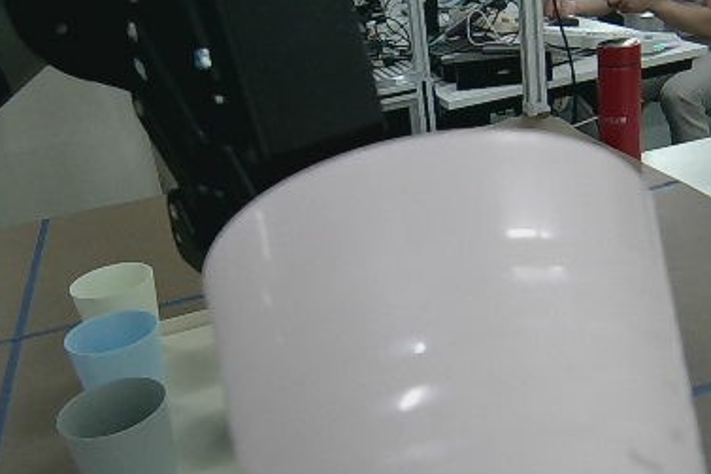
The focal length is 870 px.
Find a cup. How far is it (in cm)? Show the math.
Pixel: (117, 431)
Edge pixels: (73, 455), (171, 439)
Size in pixels = sqrt((171 - 73)^2 + (455 - 439)^2) = 99 px
Real size ≈ 6.7 cm
Depth = focal length * real size / size in pixels = 870 * 6.7 / 99 = 58.9 cm
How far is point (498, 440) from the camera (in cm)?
12.6
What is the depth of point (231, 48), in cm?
16.7
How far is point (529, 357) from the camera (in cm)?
12.9
